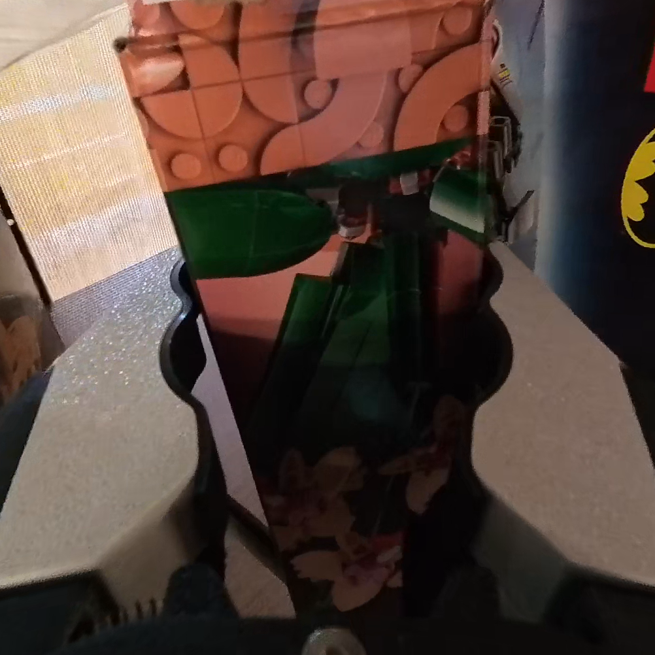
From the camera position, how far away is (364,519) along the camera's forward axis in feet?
0.48

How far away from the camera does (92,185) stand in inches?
20.00

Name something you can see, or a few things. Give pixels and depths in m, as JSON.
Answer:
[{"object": "orange box", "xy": [308, 103], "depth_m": 0.085}]

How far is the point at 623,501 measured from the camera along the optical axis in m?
0.07

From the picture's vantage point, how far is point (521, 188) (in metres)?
0.22

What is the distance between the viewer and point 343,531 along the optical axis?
147mm

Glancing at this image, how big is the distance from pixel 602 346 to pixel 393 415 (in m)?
0.05

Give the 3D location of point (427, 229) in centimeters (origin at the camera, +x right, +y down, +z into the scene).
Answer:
(2.0, -2.0, 10.1)

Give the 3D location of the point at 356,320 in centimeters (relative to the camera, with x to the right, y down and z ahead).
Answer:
(0.6, -0.2, 11.0)

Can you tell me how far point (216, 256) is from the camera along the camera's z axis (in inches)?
3.86

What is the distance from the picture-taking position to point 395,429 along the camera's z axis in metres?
0.13

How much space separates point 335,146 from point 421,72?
0.02 meters

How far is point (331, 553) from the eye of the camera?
0.15m
